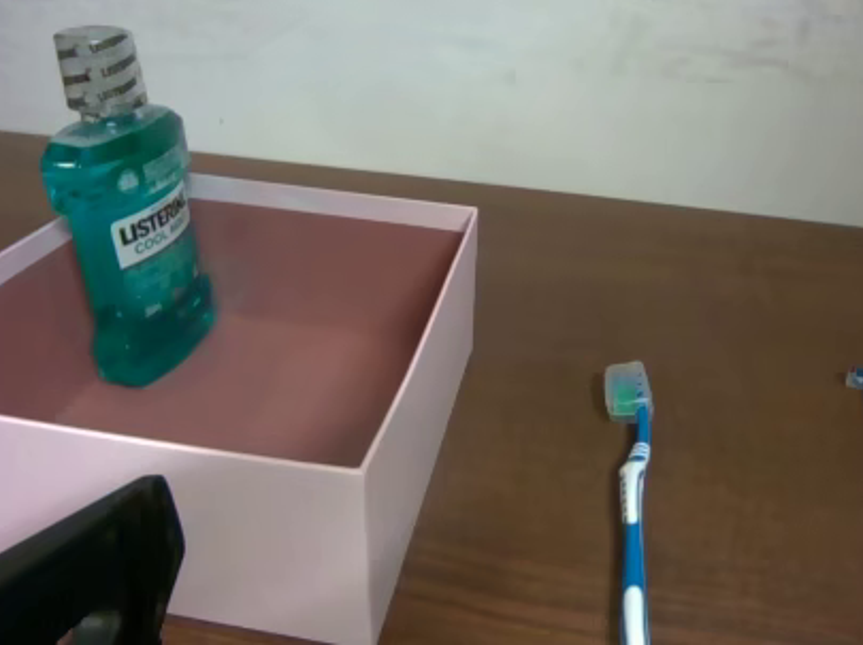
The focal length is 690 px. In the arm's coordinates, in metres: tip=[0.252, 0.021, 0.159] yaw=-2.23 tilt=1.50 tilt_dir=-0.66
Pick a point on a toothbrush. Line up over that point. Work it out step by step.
Toothbrush: pixel (627, 377)
Where the gripper would land: below the image
Error right in the image ≈ 0.072 m
Error up in the image ≈ 0.232 m
Image right, in the arm's axes = (cos(yaw), sin(yaw)) = (cos(-2.23), sin(-2.23)) = (-0.612, -0.790)
Image up, in the arm's axes = (-sin(yaw), cos(yaw)) = (0.790, -0.612)
Move = error right × image right + error up × image up = 0.072 × (-0.612, -0.790) + 0.232 × (0.790, -0.612) = (0.139, -0.199) m
New position = tip + move = (0.252, 0.021) + (0.139, -0.199) = (0.391, -0.178) m
Length of the move = √(0.139² + (-0.199)²) = 0.243 m
Lined up before the move (within 0.02 m)? 0.243 ≥ 0.02, so no
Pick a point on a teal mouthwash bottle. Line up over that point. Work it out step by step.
Teal mouthwash bottle: pixel (116, 158)
Where the gripper would land: below the image
Error right in the image ≈ -0.174 m
Error up in the image ≈ 0.222 m
Image right, in the arm's axes = (cos(yaw), sin(yaw)) = (cos(-2.23), sin(-2.23)) = (-0.612, -0.790)
Image up, in the arm's axes = (-sin(yaw), cos(yaw)) = (0.790, -0.612)
Move = error right × image right + error up × image up = -0.174 × (-0.612, -0.790) + 0.222 × (0.790, -0.612) = (0.282, 0.002) m
New position = tip + move = (0.252, 0.021) + (0.282, 0.002) = (0.534, 0.023) m
Length of the move = √(0.282² + 0.002²) = 0.282 m
Lined up before the move (within 0.02 m)? 0.282 ≥ 0.02, so no
